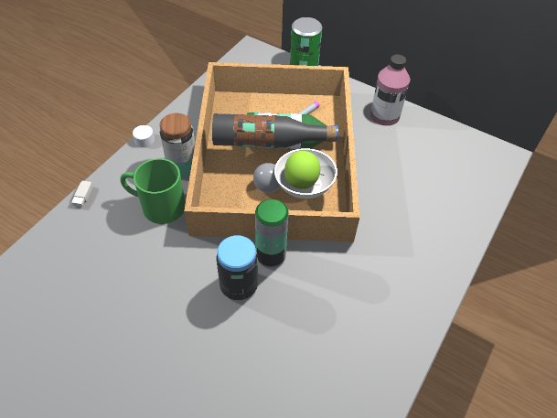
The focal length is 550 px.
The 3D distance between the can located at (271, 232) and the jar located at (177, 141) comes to twenty-seven centimetres.
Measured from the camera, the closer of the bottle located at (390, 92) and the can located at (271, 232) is the can.
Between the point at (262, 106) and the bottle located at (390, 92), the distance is twenty-eight centimetres.
